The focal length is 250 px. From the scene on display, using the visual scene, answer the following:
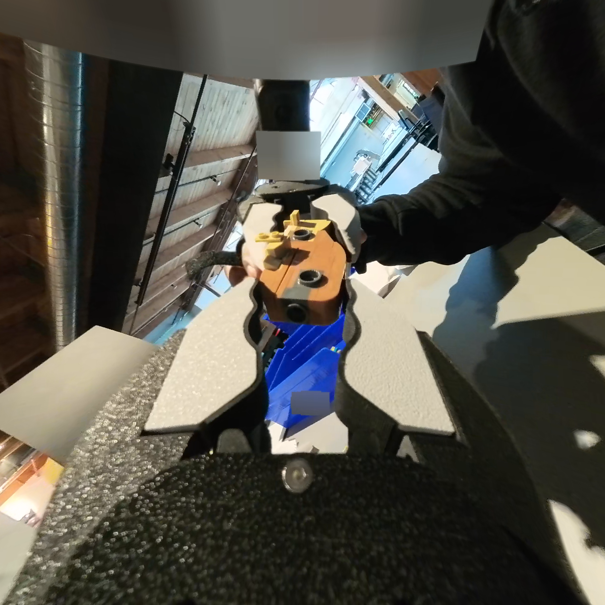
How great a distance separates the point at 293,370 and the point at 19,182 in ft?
10.794

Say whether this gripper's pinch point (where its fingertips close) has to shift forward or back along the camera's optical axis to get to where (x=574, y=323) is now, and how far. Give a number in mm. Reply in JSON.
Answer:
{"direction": "forward", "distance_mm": 84}

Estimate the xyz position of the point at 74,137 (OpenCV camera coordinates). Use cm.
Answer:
(-153.0, -110.9, 170.6)

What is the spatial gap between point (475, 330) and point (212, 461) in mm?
352

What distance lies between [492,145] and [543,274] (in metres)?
0.153

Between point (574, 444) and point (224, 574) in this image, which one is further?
point (574, 444)

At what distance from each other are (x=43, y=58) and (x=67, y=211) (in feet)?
3.363

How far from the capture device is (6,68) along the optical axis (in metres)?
1.827

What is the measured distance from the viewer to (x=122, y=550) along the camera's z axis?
0.040 m

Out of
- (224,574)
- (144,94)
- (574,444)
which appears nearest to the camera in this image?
(224,574)

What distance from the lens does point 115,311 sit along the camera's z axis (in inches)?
140.48

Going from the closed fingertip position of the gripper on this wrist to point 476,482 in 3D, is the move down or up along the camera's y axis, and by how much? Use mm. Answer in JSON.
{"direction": "down", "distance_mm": 47}

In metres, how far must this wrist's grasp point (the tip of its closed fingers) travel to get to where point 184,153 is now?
4.157

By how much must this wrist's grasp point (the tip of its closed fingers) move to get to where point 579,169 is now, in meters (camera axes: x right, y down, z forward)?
(0.251, -0.109, 0.087)

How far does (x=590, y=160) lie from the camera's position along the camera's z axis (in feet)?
0.711

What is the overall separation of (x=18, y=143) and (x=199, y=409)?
3489 mm

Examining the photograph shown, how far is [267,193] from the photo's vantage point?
0.228 metres

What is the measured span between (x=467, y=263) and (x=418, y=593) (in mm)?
473

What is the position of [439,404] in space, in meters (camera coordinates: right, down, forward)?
(0.036, 0.027, 0.066)

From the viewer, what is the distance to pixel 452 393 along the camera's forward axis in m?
0.069

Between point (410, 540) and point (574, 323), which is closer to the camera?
point (410, 540)

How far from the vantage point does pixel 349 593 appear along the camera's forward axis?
3.6 cm

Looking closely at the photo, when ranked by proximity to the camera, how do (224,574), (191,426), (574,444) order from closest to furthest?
(224,574) < (191,426) < (574,444)

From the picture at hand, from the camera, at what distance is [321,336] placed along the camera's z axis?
664mm

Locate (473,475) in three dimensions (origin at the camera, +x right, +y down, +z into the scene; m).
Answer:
(0.035, 0.036, 0.053)

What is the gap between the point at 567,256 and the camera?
0.904 feet

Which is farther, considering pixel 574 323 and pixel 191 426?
pixel 574 323
